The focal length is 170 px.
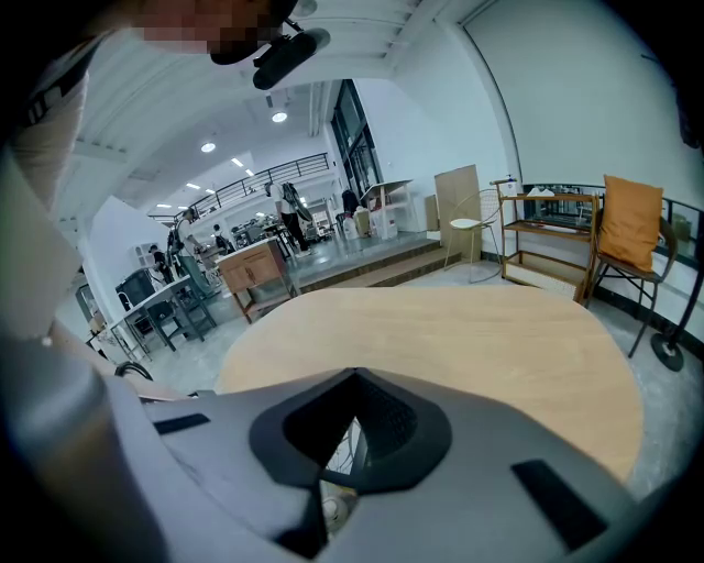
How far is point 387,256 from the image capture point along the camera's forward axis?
1.871 metres

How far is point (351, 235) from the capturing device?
344.4 centimetres

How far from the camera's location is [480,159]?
1.103 metres

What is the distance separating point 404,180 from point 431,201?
0.465 meters

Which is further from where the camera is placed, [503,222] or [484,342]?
[503,222]

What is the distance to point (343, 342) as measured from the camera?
1.272 ft

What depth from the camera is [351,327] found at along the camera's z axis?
17.04 inches

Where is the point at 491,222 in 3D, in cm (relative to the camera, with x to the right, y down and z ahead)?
(109.7, -50.5, 106.6)

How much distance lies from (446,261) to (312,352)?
174.9 cm

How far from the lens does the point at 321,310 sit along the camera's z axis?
555mm

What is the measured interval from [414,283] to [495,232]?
96.9 centimetres

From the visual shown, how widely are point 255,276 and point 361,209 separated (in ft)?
8.013

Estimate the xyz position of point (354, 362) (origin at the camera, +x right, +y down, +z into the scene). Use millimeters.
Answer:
(-1, 160, 323)

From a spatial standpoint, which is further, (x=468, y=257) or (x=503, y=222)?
(x=468, y=257)

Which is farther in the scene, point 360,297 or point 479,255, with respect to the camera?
point 479,255

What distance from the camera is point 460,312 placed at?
35.7 cm

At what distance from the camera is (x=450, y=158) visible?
1414 millimetres
